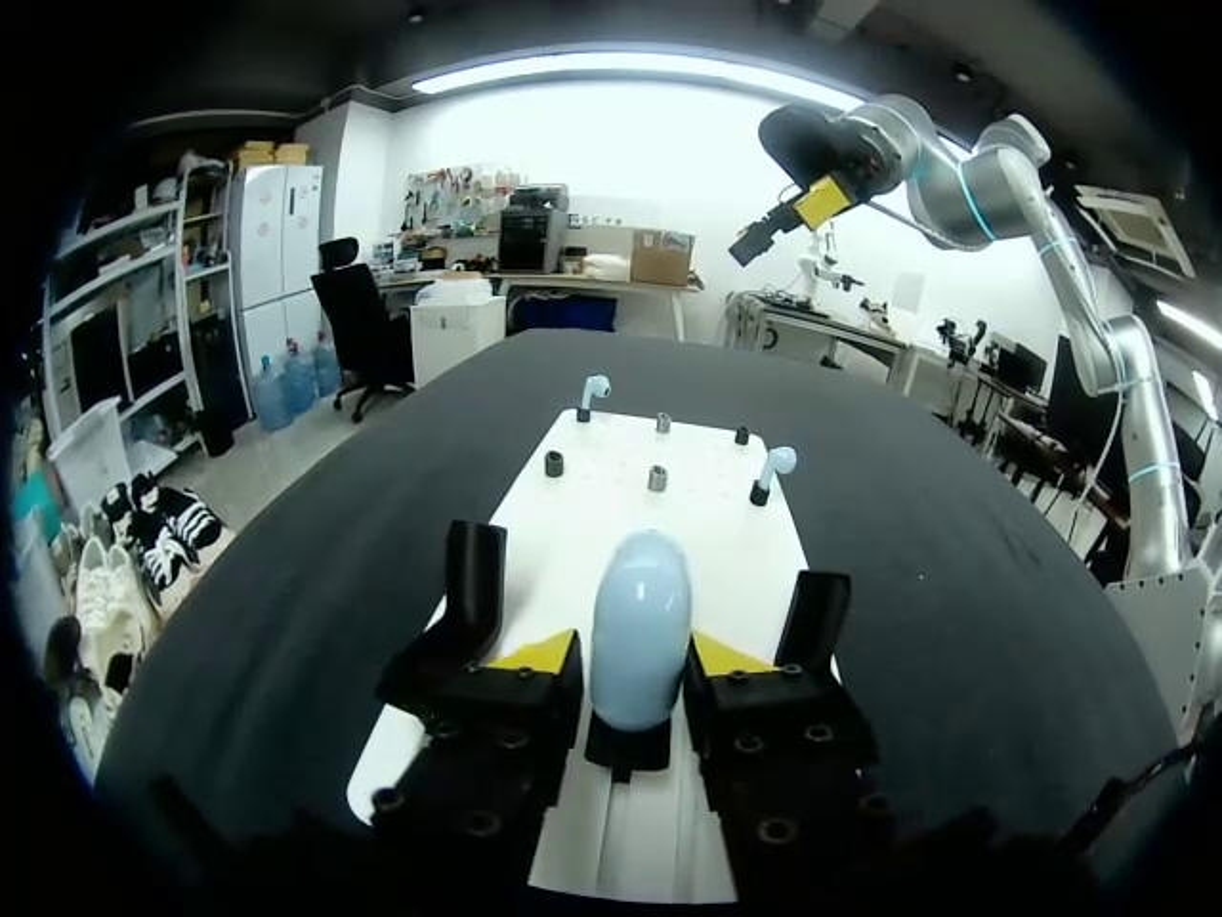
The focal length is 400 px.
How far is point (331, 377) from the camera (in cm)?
222.5
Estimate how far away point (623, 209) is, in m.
2.468
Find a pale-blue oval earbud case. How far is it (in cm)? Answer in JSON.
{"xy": [640, 633], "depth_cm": 8.7}
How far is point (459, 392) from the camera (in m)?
0.359
